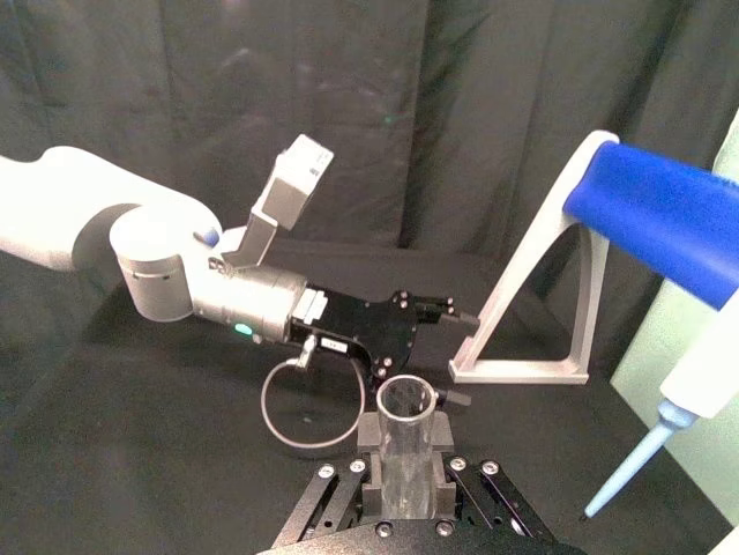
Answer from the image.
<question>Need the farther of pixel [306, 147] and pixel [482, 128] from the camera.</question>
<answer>pixel [482, 128]</answer>
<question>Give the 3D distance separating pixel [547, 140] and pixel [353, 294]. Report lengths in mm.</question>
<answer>413</answer>
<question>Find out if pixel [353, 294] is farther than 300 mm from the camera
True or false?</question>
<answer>True</answer>
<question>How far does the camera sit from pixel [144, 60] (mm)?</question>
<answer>677</answer>
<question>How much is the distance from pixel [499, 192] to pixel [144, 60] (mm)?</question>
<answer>604</answer>
